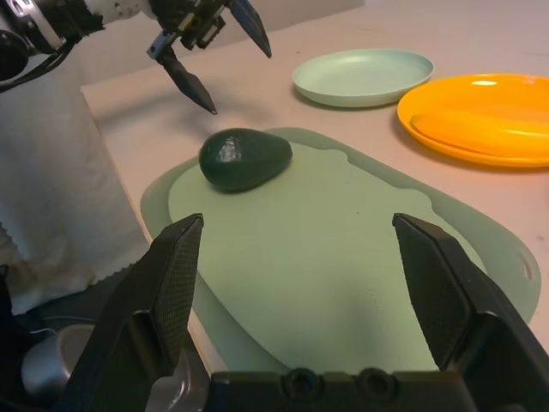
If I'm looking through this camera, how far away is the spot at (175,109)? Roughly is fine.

About 52 centimetres

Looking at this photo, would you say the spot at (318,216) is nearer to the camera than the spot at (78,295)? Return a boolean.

True

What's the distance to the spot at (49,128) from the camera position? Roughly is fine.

About 84 centimetres

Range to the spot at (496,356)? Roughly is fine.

About 8 centimetres

